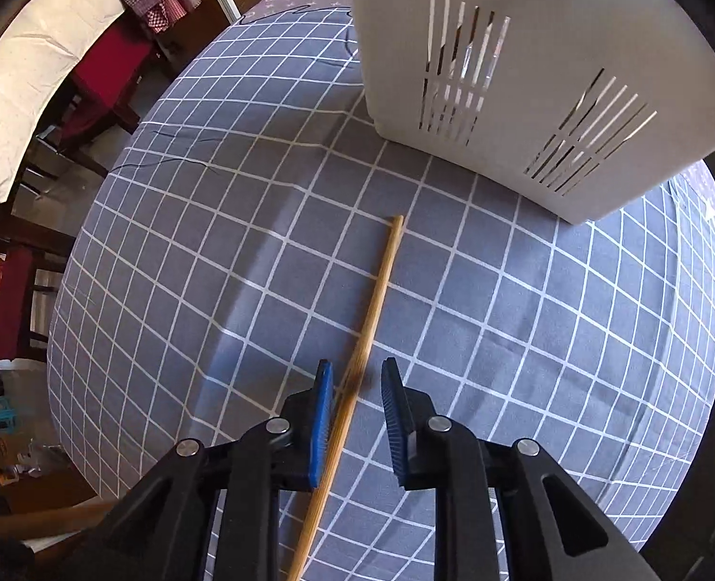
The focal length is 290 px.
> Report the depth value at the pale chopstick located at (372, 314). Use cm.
13.3 centimetres.
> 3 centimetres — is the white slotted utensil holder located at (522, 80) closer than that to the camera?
No.
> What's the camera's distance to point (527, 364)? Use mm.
122 millimetres.
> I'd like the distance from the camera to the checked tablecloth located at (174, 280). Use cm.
14.8 centimetres.
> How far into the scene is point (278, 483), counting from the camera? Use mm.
61 millimetres.
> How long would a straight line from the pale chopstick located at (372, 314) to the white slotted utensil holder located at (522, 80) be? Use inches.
4.4 inches.
